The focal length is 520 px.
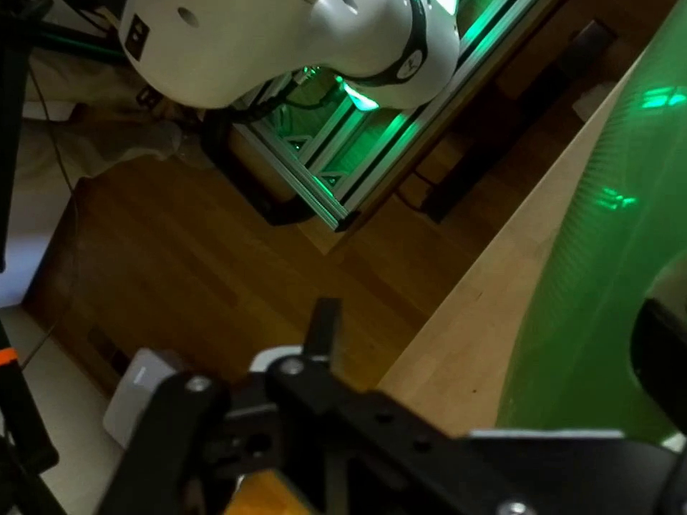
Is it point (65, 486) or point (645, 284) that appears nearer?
point (645, 284)

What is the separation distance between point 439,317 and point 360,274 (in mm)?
1056

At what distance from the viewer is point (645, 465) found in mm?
85

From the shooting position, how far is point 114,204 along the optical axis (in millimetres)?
2124

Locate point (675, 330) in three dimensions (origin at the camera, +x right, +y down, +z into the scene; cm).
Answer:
(8.5, 1.9, 12.9)

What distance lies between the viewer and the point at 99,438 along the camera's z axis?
2.095 meters

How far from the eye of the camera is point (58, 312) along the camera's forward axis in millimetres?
2357

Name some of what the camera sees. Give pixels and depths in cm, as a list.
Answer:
- lid [673,207]: 13.9 cm

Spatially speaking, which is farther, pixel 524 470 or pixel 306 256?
pixel 306 256

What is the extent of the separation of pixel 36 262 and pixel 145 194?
0.661 metres

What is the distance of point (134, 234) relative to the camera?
2096 mm

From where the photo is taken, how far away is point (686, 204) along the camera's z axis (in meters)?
0.138

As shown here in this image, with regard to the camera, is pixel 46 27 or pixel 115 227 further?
pixel 115 227

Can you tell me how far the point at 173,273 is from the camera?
2.037m

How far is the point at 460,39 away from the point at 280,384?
0.642 m

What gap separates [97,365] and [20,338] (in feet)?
1.086

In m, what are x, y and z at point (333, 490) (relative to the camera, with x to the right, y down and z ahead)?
(-0.002, 0.044, 0.099)

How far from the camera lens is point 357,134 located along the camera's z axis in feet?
2.417
